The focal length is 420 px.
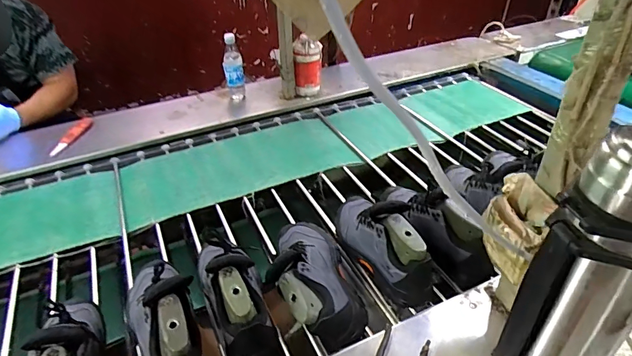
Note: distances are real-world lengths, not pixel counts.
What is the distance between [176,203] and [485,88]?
127.1 centimetres

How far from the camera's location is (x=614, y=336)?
1.580ft

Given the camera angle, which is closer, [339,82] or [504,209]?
[504,209]

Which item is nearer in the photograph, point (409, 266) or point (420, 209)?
point (409, 266)

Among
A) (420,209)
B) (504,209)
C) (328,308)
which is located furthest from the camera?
(420,209)

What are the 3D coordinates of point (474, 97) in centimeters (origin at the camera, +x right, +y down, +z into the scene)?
(61.0, -31.0, 160.1)

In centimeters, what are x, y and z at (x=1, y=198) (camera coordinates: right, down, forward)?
(-80.0, 5.3, 105.8)

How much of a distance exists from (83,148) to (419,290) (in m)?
1.092

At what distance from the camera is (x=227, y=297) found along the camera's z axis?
646 millimetres

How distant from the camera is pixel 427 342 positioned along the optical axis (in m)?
0.661

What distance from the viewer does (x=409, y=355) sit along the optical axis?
2.138 ft

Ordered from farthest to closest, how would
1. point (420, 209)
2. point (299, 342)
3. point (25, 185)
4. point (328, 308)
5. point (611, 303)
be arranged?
point (299, 342) → point (25, 185) → point (420, 209) → point (328, 308) → point (611, 303)

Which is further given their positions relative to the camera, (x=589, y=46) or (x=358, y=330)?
(x=358, y=330)

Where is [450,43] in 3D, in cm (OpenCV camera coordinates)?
(64.3, -64.3, 198.8)

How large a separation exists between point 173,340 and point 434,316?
432 mm

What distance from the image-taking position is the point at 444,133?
52.51 inches

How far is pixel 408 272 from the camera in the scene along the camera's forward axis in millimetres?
729

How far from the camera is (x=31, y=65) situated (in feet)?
4.933

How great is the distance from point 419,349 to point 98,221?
81.2 cm

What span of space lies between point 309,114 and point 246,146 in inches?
10.54

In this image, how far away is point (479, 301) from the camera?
0.740 metres

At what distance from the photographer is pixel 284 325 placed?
1311 mm

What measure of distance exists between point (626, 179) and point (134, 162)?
3.836 ft
